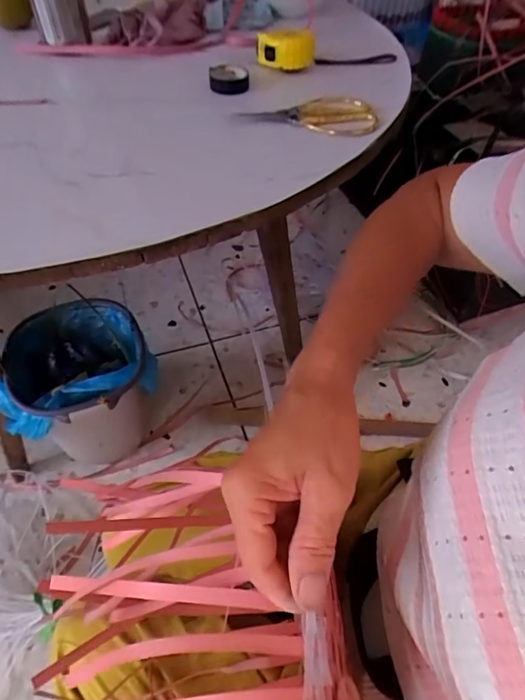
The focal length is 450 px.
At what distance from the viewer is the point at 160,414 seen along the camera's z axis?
0.99 metres

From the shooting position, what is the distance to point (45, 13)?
0.67 metres

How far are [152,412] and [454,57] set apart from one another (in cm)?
108.1

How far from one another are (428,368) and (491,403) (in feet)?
2.97

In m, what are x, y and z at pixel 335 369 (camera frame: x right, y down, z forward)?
(0.041, 0.011, 0.255)

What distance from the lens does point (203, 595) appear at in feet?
0.93

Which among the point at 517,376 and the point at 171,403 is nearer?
the point at 517,376

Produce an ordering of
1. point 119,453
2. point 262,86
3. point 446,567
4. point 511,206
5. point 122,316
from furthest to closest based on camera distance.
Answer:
point 119,453 > point 122,316 > point 262,86 > point 511,206 > point 446,567

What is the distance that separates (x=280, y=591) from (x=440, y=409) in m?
0.87

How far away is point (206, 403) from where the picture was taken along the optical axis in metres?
1.02

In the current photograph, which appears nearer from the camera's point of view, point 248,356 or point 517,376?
point 517,376

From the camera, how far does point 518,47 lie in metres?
1.05

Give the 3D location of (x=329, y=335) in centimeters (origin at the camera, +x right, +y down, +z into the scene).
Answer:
(4.3, -1.0, 29.1)

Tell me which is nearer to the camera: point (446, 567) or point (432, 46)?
point (446, 567)

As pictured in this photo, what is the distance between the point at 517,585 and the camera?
20.0 centimetres

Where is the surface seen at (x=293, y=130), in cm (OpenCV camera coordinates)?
(3.8, -26.6, 54.7)

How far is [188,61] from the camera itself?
69.1 centimetres

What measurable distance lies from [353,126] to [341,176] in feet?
0.31

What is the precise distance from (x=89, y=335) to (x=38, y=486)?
308mm

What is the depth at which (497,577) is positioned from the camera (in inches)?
8.14

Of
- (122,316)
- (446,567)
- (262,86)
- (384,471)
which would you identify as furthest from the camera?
(122,316)

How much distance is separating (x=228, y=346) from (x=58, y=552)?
56.7 cm

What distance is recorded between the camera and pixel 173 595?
0.947ft
